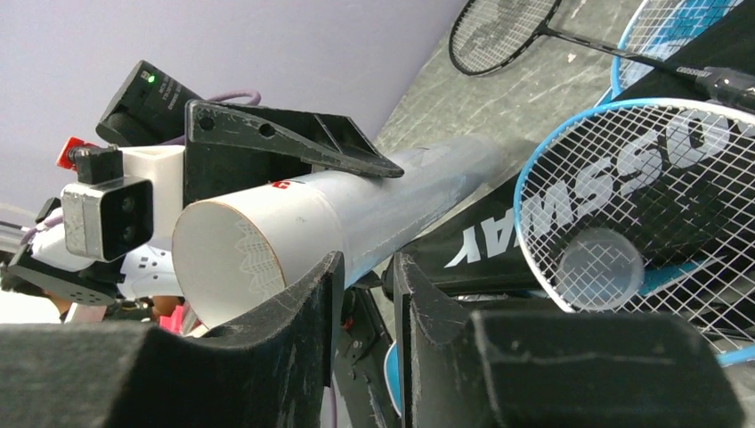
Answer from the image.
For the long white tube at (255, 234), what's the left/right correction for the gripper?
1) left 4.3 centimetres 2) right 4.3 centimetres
1
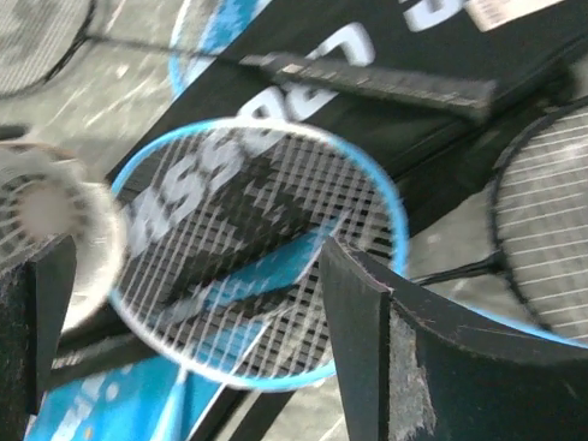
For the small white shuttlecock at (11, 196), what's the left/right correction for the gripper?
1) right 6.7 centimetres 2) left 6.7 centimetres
2
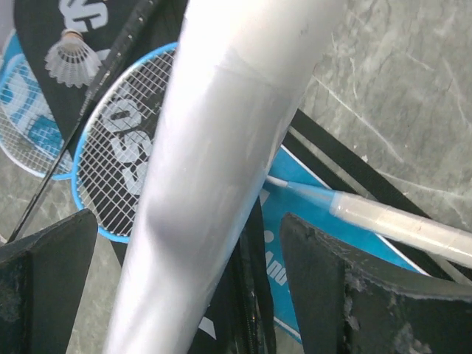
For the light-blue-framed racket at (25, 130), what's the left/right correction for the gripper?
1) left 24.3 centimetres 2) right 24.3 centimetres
1
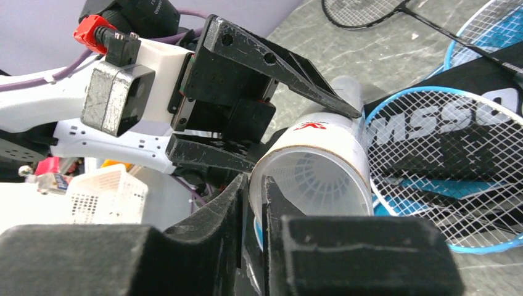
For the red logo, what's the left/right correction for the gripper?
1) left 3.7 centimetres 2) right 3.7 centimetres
2
